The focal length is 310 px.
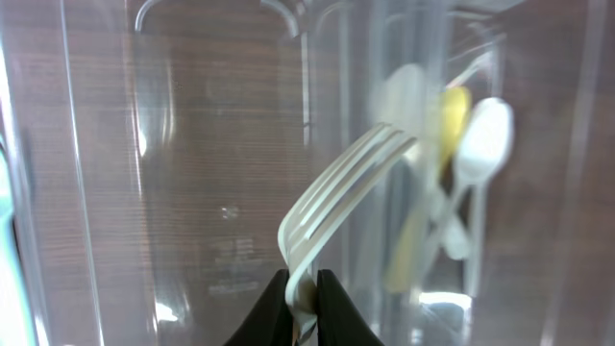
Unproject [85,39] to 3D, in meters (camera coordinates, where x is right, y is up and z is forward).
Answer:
(-0.134, 0.081, 0.185)

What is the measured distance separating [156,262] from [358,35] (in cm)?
21.1

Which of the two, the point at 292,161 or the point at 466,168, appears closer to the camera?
the point at 292,161

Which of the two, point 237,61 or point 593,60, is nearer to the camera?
point 237,61

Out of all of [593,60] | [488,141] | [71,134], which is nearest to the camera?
[71,134]

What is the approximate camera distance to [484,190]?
26.1 cm

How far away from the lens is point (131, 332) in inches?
8.45

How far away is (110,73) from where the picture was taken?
191mm

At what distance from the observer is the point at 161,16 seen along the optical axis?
192 millimetres

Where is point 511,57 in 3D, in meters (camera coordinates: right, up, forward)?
(0.163, 0.094, 0.248)

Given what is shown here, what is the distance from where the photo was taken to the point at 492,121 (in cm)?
22.8

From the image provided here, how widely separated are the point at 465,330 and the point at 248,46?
0.969ft

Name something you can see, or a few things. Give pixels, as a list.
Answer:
- white plastic fork [335,187]

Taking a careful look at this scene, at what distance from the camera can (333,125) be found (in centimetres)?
22.4

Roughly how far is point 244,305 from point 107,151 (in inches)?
5.55

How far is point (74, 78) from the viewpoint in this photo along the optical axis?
0.19 meters

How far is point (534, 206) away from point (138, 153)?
0.32 metres

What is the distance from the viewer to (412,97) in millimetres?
222
